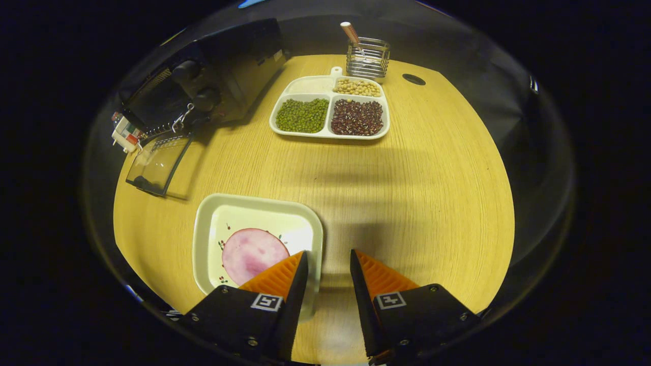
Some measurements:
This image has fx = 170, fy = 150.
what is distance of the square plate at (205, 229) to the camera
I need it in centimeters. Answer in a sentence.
The distance from the camera to the square plate at (205, 229) is 15.4 cm.
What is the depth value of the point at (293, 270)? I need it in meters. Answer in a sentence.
The camera sees the point at (293, 270) at a depth of 0.106 m.
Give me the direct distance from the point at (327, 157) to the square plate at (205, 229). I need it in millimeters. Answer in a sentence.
Measured point to point, the point at (327, 157) and the square plate at (205, 229) are 182 mm apart.
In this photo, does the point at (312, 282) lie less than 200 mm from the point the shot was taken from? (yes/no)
Yes
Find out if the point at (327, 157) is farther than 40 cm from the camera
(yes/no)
No
